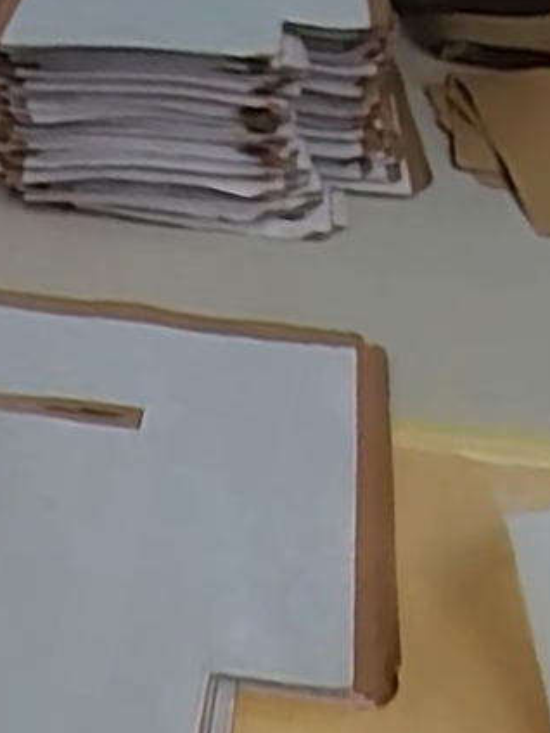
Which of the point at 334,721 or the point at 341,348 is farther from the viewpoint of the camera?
the point at 341,348

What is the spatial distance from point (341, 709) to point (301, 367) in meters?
0.166

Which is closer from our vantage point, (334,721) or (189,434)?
(334,721)

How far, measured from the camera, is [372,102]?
0.624 meters

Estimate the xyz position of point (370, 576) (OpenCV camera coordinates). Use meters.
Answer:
(0.035, 0.076, 0.405)

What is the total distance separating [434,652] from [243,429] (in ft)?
0.394

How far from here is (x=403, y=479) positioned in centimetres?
45.6

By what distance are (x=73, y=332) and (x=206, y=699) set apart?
0.655ft

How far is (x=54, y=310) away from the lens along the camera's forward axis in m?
0.506

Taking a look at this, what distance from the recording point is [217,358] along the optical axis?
19.17 inches

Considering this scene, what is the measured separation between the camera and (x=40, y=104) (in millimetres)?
562

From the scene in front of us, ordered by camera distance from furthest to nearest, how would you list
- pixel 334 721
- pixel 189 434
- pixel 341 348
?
pixel 341 348 → pixel 189 434 → pixel 334 721

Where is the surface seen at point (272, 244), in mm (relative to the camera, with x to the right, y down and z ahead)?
(-2, -63, 589)

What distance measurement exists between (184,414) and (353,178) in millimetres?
228

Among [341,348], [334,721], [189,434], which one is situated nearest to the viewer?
[334,721]

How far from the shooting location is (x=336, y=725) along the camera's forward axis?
35.4cm

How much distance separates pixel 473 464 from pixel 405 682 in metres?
0.123

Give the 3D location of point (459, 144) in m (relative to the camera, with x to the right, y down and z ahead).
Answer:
(0.108, -0.131, 0.684)

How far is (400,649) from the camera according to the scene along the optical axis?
0.379m

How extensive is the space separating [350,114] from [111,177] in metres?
0.139

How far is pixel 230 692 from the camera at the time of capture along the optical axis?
0.353m

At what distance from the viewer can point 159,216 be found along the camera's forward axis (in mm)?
579
